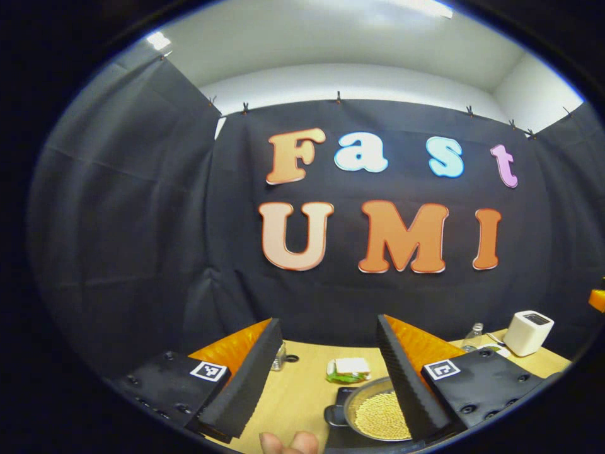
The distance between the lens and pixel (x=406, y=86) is 962 mm.
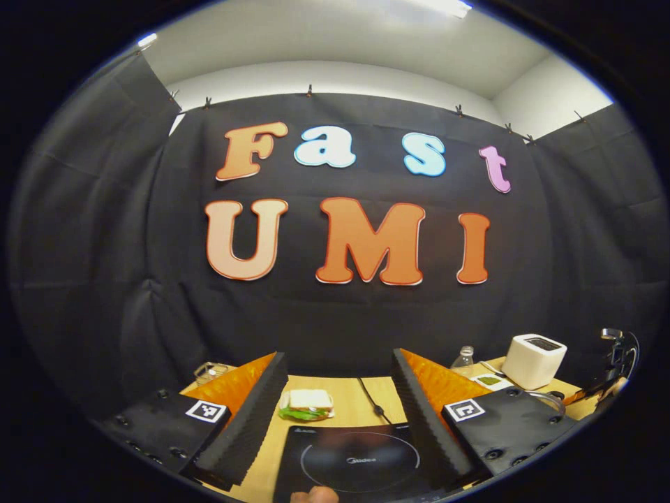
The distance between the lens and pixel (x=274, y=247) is 707 mm.
